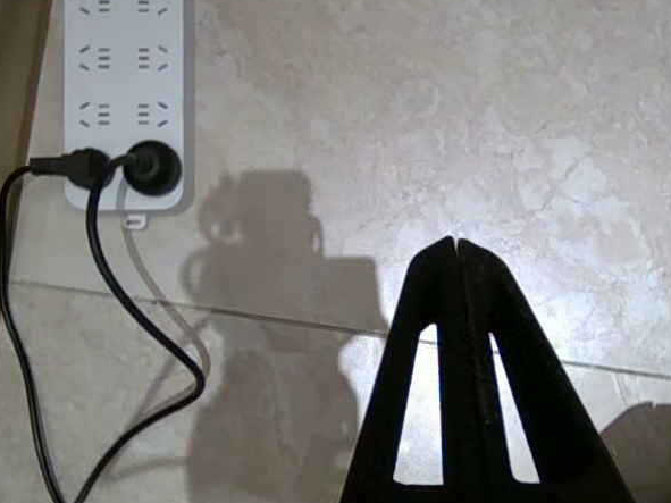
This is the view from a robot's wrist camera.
<question>Find the distance between point 575,56 and the camera. Report lengths in millimetres. Write numbers in words.</question>
<answer>five hundred seventy-nine millimetres</answer>
<question>Find the distance between point 89,194 and the camera. Report lengths in millimetres. Write numbers in words.</question>
<answer>five hundred fifty-two millimetres</answer>
<question>Find the distance between point 217,83 and the camera. Report lengths in millimetres. Write numbers in words.</question>
<answer>five hundred eighty-seven millimetres</answer>
<question>Find the distance between point 262,304 and the camera. Report lengths in millimetres. Write numbers in words.</question>
<answer>five hundred seventy-six millimetres</answer>
<question>Find the distance between point 161,259 and the camera. Report lengths in millimetres. Write numbers in words.</question>
<answer>five hundred eighty millimetres</answer>
<question>Find the distance between point 345,186 and the camera. Report lengths in millimetres. Write numbers in words.</question>
<answer>five hundred seventy-nine millimetres</answer>
